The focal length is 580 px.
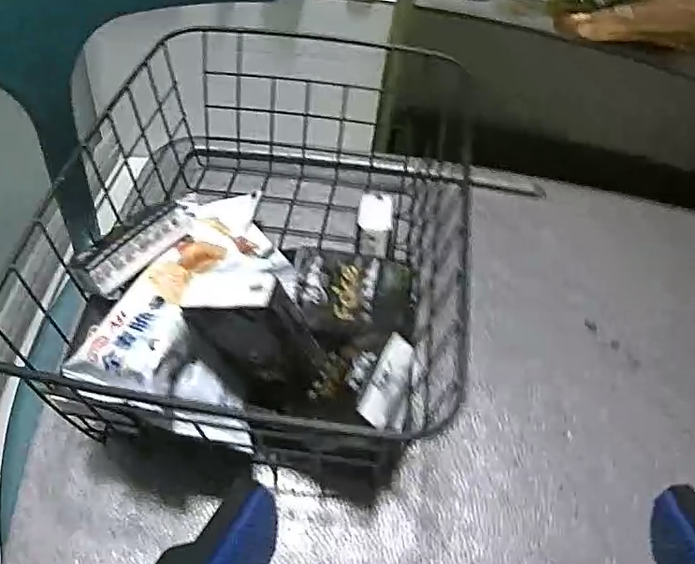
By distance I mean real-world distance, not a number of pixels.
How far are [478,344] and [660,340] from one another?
0.467 ft

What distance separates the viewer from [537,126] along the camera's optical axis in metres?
0.996

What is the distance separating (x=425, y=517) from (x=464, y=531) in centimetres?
2.3

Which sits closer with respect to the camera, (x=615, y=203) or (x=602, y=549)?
(x=602, y=549)

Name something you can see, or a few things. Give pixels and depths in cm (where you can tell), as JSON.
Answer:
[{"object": "basket", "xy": [449, 296]}, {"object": "tabletop", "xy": [561, 446], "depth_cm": 32.5}]

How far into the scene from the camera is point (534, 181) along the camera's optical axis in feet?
1.549

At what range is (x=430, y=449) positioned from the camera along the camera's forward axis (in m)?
0.323

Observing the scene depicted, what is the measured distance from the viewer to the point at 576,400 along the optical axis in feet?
1.133

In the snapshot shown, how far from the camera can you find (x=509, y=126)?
3.319ft

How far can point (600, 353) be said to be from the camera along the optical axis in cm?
36.8

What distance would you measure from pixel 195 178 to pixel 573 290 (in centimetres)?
30.7

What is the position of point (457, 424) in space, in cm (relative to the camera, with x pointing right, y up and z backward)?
(6.5, -8.5, -33.3)

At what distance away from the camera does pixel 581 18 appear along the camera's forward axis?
0.854 m

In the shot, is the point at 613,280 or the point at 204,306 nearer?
the point at 204,306

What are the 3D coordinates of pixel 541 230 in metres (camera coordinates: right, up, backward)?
(0.151, 0.042, -0.437)

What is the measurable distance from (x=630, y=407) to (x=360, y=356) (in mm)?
199

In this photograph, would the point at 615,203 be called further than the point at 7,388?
No

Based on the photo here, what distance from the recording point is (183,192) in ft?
1.453
